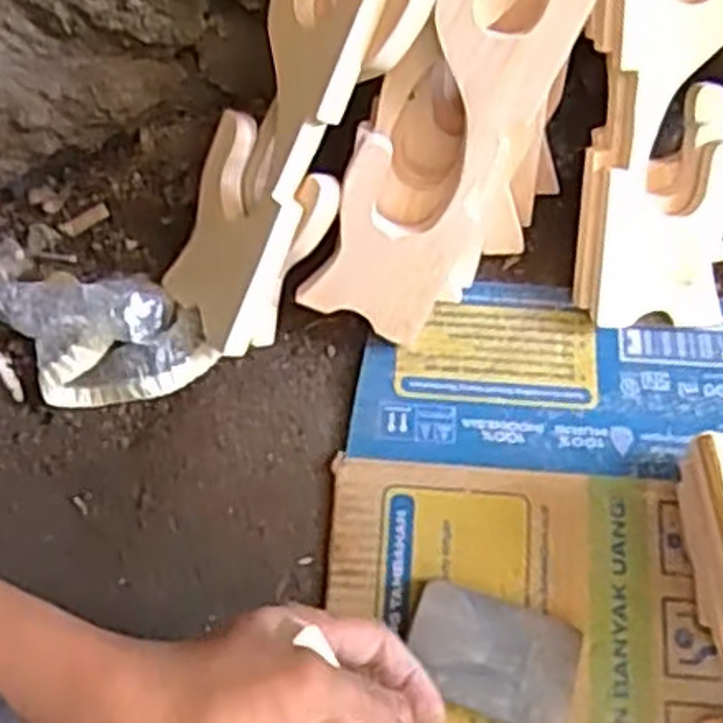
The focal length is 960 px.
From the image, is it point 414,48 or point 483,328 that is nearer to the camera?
point 414,48

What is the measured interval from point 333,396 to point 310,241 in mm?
90

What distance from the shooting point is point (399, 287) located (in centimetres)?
51.4

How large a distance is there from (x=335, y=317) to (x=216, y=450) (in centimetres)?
10.1

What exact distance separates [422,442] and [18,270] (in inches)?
10.24

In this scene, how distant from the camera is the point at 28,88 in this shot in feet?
1.804

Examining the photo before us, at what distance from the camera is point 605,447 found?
521mm

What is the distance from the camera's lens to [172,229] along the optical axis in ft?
1.863

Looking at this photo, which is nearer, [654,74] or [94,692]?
[94,692]

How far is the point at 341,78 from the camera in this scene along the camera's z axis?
45.3 centimetres

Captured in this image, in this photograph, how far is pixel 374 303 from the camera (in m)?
0.519

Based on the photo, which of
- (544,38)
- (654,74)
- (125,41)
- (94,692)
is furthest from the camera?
(125,41)

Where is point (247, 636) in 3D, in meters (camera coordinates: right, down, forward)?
(-0.040, 0.095, 0.348)

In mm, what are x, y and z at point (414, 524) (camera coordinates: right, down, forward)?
(27, 83, 507)

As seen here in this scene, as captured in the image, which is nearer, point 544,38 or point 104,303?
point 544,38

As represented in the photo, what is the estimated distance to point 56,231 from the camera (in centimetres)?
57.2

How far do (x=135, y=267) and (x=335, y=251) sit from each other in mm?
133

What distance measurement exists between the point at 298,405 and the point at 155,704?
0.771ft

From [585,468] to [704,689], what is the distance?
119 mm

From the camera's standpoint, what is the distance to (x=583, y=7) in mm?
433

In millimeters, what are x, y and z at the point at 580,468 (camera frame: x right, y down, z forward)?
(117, 56, 518)

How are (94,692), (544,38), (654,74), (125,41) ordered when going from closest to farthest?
(94,692) → (544,38) → (654,74) → (125,41)

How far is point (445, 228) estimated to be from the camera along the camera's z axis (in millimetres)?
499
